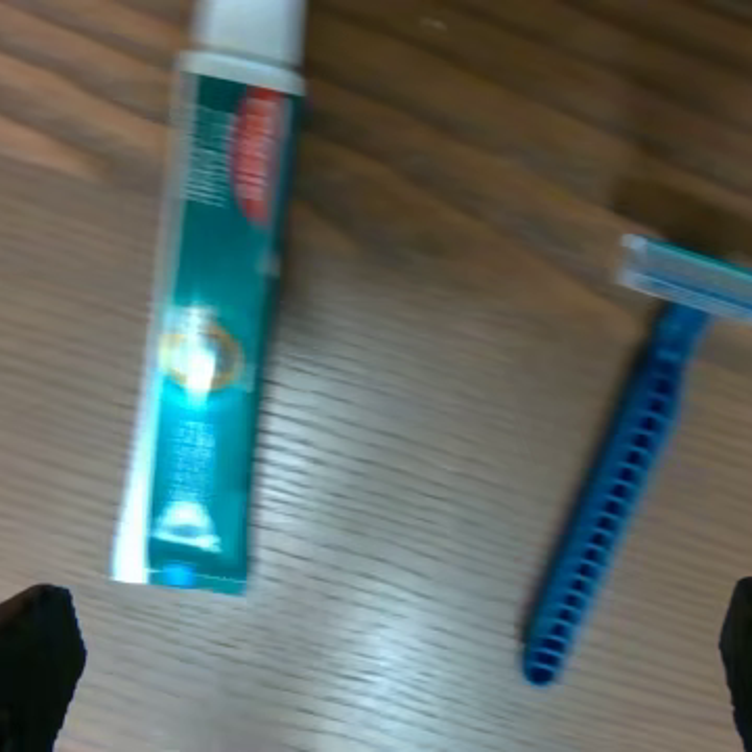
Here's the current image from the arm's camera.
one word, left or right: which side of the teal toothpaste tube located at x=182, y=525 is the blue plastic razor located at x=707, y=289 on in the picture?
right
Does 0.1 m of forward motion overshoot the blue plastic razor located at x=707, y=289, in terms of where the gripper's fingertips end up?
yes
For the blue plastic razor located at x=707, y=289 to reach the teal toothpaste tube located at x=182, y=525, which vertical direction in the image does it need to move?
down
